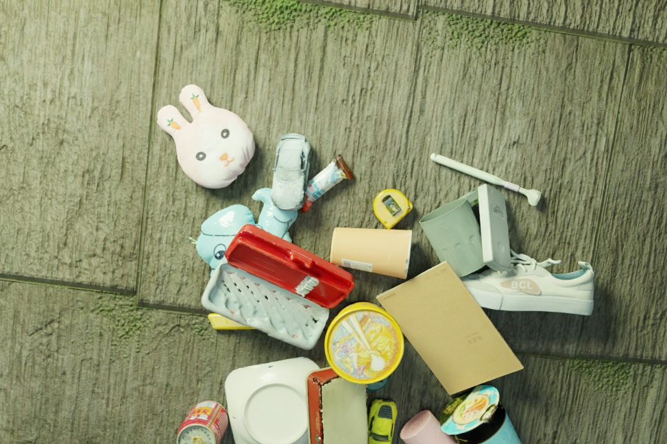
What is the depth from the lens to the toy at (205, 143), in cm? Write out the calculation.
Edge pixels: (161, 107), (232, 183)
Actual size parallel to the image plane: about 15.9 cm
Apparent size = sqrt((232 - 161)^2 + (183 - 107)^2) = 104 px
Focal length: about 630 px
Distance from the camera = focal length * actual size / apparent size = 630 * 15.9 / 104 = 96.3 cm
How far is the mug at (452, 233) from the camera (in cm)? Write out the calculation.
Edge pixels: (445, 204), (477, 271)
Actual size parallel to the image plane: about 11.8 cm
Apparent size = sqrt((477 - 445)^2 + (271 - 204)^2) = 74 px
Distance from the camera = focal length * actual size / apparent size = 630 * 11.8 / 74 = 100.5 cm
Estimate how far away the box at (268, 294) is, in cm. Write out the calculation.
Edge pixels: (217, 266), (328, 319)
Actual size parallel to the image plane: about 19.1 cm
Apparent size = sqrt((328 - 217)^2 + (319 - 266)^2) = 123 px
Distance from the camera = focal length * actual size / apparent size = 630 * 19.1 / 123 = 97.8 cm
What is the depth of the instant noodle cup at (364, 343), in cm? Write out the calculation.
Edge pixels: (364, 302), (364, 384)
Actual size parallel to the image plane: about 13.0 cm
Apparent size = 384 - 302 = 82 px
Distance from the camera = focal length * actual size / apparent size = 630 * 13.0 / 82 = 99.9 cm
